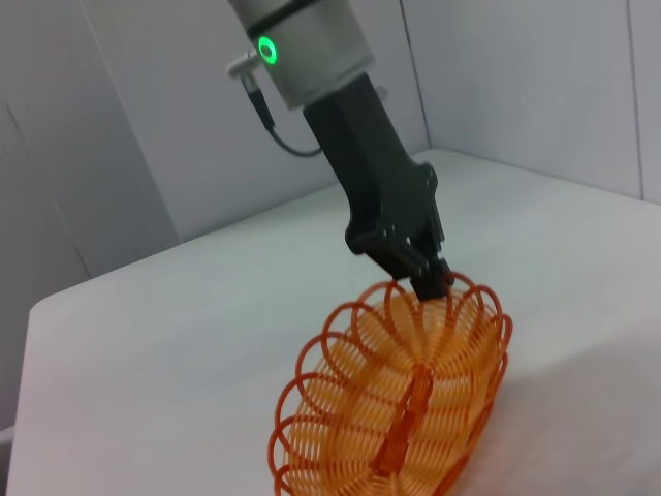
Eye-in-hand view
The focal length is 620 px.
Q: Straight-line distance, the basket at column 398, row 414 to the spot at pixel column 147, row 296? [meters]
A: 0.421 meters.
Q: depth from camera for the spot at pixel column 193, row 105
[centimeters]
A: 82.2 centimeters.
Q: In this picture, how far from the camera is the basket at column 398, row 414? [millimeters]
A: 395 millimeters.
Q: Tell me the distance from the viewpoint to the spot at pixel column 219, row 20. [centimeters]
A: 80.1 centimeters.
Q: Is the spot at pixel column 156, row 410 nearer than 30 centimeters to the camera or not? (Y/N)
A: N.
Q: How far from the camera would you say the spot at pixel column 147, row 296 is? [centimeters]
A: 72.5 centimeters.
